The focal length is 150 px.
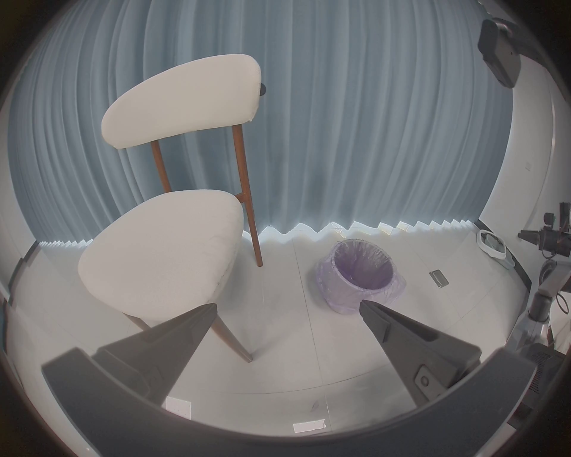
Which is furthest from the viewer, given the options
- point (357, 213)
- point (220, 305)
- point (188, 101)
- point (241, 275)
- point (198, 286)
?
point (357, 213)

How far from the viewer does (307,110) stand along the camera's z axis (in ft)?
1.842

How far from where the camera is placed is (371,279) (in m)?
0.522

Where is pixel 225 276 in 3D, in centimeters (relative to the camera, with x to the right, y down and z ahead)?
(-9.2, 7.2, 21.9)

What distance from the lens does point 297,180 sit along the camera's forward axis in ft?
2.433

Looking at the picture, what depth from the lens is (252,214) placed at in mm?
557

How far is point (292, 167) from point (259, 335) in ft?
2.313

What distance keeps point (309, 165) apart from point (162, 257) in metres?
0.723

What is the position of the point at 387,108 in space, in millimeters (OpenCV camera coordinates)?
(500, -595, 545)

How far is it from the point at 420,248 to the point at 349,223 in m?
0.569

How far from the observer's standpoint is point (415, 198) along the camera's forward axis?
0.883 metres

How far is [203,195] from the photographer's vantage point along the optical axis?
38.4 centimetres

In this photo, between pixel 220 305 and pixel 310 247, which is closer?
pixel 220 305

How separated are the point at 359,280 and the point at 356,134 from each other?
0.680m

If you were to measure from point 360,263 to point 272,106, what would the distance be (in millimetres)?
727

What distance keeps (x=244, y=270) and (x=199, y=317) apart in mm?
691

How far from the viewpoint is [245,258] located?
779mm

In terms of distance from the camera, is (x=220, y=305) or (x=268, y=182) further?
(x=268, y=182)

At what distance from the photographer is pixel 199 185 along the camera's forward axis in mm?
648

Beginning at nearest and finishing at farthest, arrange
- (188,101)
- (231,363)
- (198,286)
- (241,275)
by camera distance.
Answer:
(198,286), (188,101), (231,363), (241,275)

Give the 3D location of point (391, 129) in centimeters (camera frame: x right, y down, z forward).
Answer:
(54.4, -51.4, 60.7)

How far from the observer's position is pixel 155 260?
0.671 ft
